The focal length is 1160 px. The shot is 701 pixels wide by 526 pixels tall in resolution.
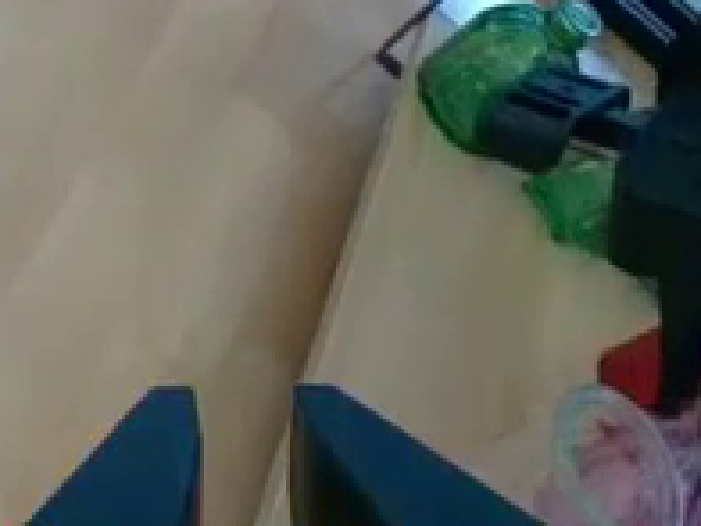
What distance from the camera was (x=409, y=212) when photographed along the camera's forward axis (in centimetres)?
55.9

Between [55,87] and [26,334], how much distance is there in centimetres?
12.7

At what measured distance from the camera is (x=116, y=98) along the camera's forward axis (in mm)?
533

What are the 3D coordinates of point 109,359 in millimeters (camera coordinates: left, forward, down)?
(99, 466, 40)

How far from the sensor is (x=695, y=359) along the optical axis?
0.412 metres

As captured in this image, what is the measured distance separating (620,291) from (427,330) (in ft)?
0.503

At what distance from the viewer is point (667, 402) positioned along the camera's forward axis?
42.6 centimetres

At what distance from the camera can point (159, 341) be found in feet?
1.599

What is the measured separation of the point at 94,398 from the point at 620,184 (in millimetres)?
229

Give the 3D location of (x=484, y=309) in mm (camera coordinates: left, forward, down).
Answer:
(-59, 559, 21)

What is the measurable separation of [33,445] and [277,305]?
149 mm

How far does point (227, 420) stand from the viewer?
0.492 m

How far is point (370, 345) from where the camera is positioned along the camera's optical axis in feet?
1.647

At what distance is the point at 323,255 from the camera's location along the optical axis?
1.886ft

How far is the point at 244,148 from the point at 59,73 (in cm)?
10.3

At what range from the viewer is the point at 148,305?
49.1 cm

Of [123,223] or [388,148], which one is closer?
[123,223]

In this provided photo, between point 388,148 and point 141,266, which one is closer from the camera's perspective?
point 141,266

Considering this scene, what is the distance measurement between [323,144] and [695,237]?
317mm

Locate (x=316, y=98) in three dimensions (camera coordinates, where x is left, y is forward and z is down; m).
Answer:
(0.020, 0.628, -0.088)
